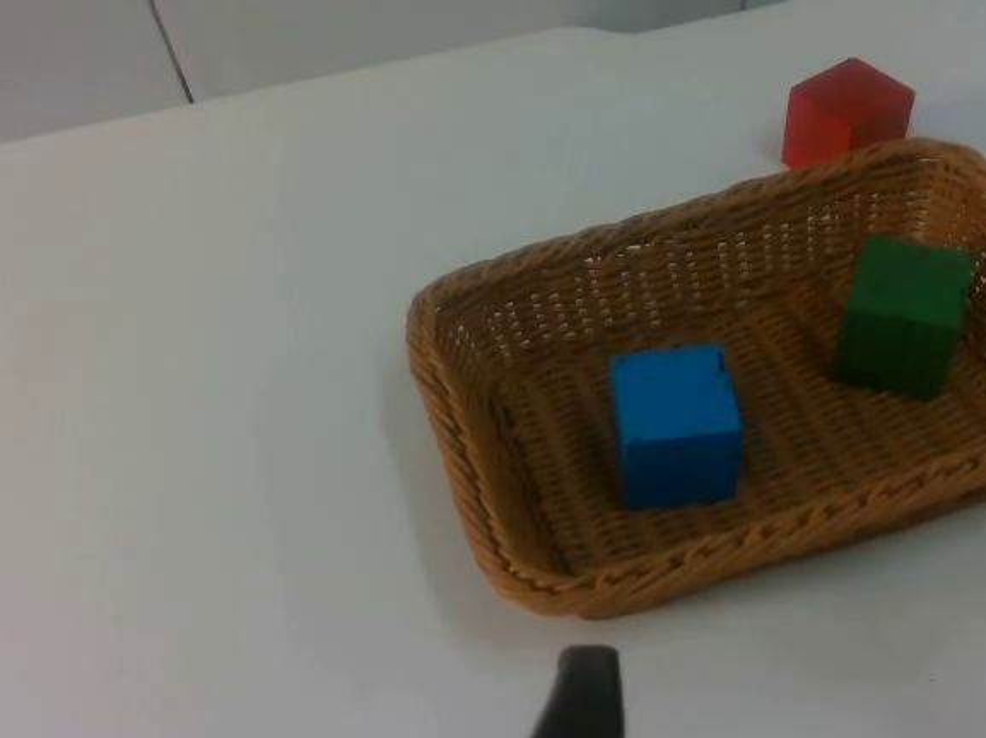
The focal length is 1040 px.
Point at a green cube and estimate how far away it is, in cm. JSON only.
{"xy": [906, 306], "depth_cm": 45.7}
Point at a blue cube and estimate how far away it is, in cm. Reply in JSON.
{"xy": [677, 417], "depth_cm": 43.2}
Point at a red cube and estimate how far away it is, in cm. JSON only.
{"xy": [851, 106], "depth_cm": 57.5}
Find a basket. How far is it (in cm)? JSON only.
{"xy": [745, 265], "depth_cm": 52.8}
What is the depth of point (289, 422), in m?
0.53
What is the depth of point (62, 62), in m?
0.67
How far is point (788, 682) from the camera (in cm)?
41.9
